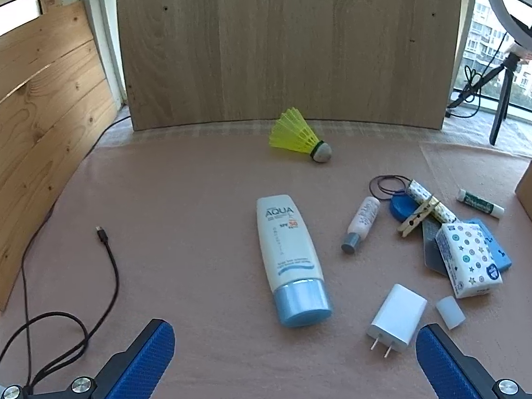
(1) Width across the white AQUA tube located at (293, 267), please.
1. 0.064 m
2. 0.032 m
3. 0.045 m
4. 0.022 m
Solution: 3
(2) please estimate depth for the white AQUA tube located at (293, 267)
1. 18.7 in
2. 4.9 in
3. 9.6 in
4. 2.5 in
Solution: 3
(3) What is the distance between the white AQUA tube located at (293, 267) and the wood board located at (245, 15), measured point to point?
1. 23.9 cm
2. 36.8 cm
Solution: 2
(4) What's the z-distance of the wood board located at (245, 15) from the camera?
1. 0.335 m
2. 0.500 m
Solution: 1
